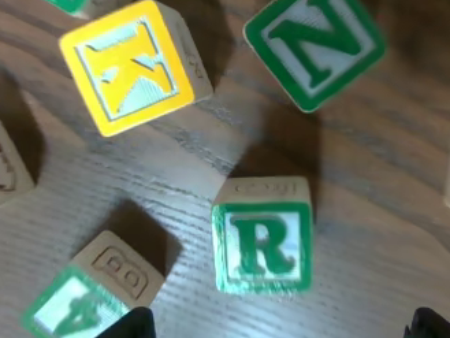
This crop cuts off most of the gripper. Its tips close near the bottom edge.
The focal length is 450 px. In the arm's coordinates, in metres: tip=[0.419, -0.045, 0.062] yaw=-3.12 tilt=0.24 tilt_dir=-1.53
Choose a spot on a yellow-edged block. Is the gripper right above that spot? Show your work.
Yellow-edged block: pixel (130, 52)
Spot straight below the gripper: (275, 259)
Error right in the picture ~ -0.041 m
Error up in the picture ~ 0.060 m
Picture right, in the arm's axes = (cos(yaw), sin(yaw)) = (cos(-3.12), sin(-3.12)) = (-1.000, -0.022)
Picture up, in the arm's axes = (-sin(yaw), cos(yaw)) = (0.022, -1.000)
Move = error right * picture right + error up * picture up = -0.041 * (-1.000, -0.022) + 0.060 * (0.022, -1.000) = (0.042, -0.059) m
Goal = tip + move = (0.419, -0.045) + (0.042, -0.059) = (0.461, -0.104) m
Distance to move = sqrt(0.042**2 + (-0.059)**2) = 0.072 m
Lined up (within 0.02 m)? 0.072 >= 0.02, so no
